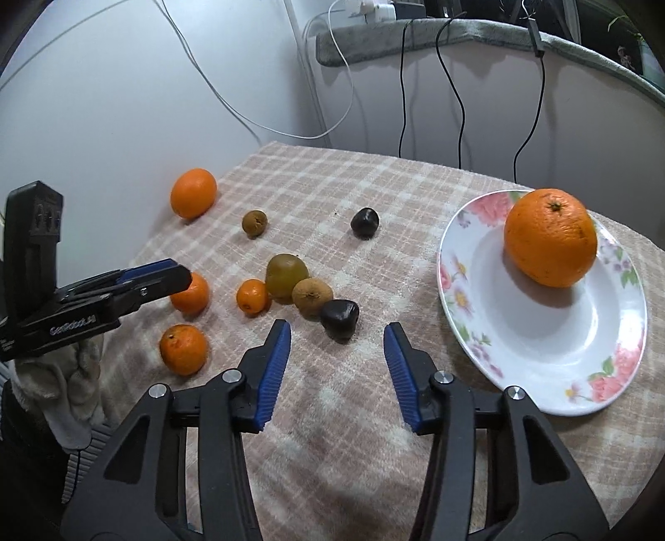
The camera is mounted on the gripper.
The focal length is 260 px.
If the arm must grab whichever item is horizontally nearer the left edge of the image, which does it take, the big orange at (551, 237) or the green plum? the green plum
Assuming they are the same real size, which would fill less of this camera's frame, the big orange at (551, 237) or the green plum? the green plum
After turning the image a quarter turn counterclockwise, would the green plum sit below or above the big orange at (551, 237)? below
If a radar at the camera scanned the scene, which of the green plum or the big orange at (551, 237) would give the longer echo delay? the green plum
